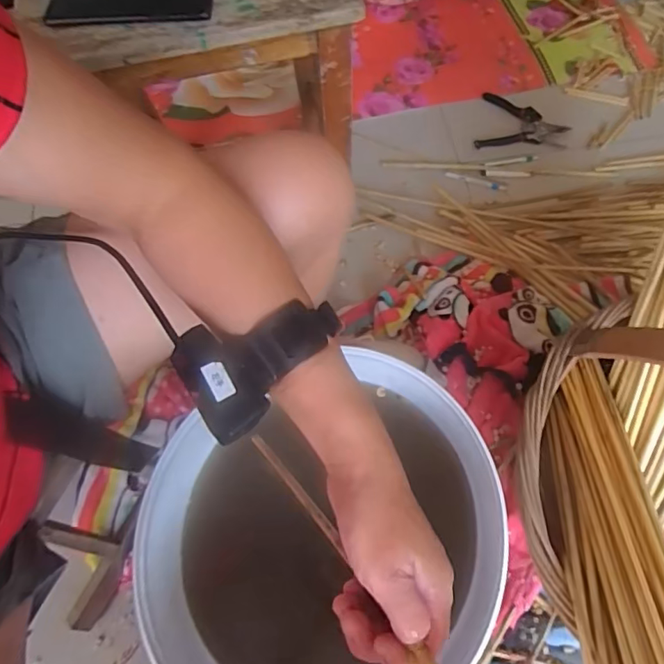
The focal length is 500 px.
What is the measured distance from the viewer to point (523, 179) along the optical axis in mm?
940

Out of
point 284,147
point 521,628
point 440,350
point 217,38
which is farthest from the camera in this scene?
point 440,350

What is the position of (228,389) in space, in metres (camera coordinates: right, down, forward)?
(-0.059, 0.032, 0.317)

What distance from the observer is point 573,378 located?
22.49 inches

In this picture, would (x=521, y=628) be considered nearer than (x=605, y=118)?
Yes

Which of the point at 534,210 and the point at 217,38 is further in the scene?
the point at 534,210

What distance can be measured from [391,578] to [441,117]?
3.098 ft

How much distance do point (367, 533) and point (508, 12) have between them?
4.255 feet

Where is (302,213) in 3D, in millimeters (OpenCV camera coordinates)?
(-21, -94, 391)

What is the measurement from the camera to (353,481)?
1.031 feet

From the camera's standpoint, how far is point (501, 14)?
1.12 m

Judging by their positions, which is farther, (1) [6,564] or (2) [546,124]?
(2) [546,124]

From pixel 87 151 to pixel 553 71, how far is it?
3.613ft

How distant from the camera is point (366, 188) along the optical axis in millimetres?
936

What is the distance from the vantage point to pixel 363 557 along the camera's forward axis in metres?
0.30

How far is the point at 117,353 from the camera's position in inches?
18.57

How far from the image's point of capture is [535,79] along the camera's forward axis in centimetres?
102.9

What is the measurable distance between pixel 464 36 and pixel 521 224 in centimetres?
55.3

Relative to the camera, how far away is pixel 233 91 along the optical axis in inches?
40.64

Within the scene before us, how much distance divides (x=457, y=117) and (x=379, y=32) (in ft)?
1.00

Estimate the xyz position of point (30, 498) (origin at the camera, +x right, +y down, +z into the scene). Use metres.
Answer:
(-0.225, 0.121, 0.434)

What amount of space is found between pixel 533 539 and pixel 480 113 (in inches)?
33.19

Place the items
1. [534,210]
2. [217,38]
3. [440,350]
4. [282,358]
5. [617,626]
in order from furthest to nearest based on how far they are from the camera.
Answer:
[534,210], [440,350], [217,38], [617,626], [282,358]
